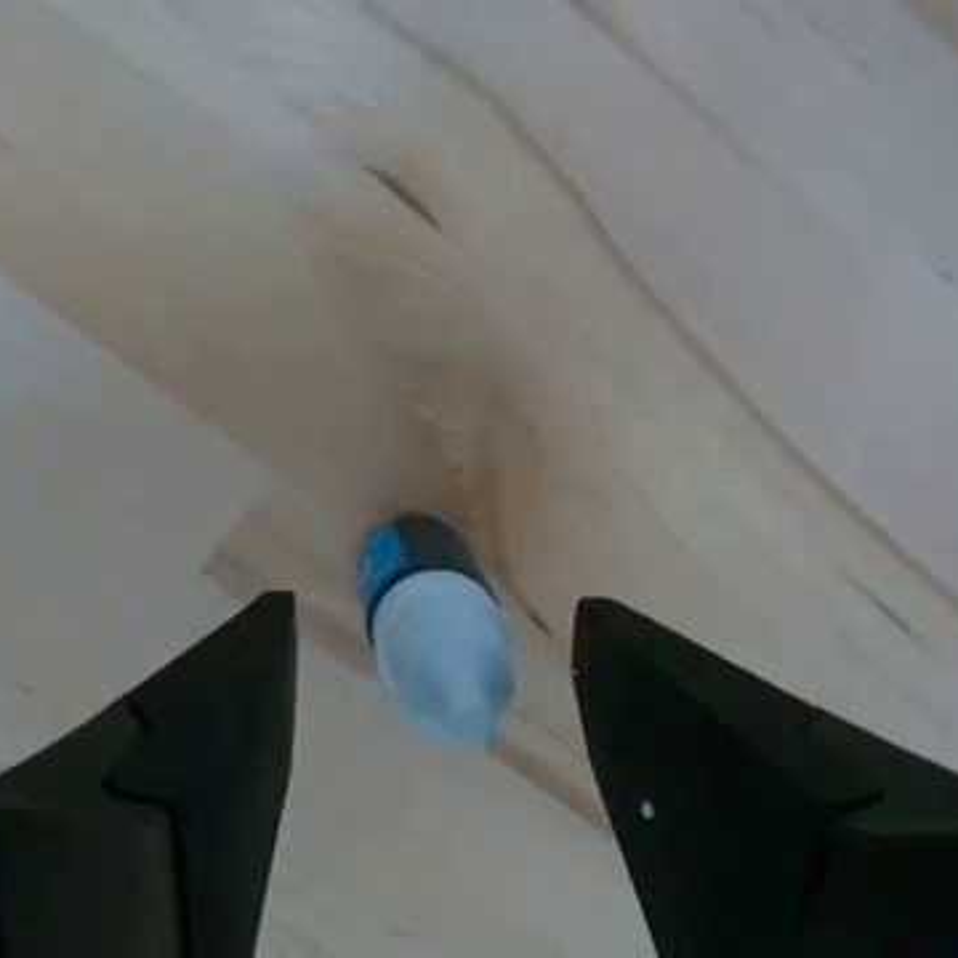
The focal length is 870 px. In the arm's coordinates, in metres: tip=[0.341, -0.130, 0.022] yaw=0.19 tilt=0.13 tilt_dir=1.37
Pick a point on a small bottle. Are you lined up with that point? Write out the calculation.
Small bottle: pixel (435, 626)
Where the gripper would land: (442, 630)
Offset right in the picture ≈ 0.000 m
Offset up in the picture ≈ 0.000 m
Picture right, in the arm's axes = (cos(yaw), sin(yaw)) = (cos(0.19), sin(0.19)) = (0.982, 0.189)
Picture up, in the arm's axes = (-sin(yaw), cos(yaw)) = (-0.189, 0.982)
Move = offset right × picture right + offset up × picture up = 0.000 × (0.982, 0.189) + 0.000 × (-0.189, 0.982) = (0.000, 0.000) m
Goal = tip + move = (0.341, -0.130) + (0.000, 0.000) = (0.341, -0.130) m
Length of the move = √(0.000² + 0.000²) = 0.000 m
Lined up (within 0.02 m)? 0.000 < 0.02, so yes
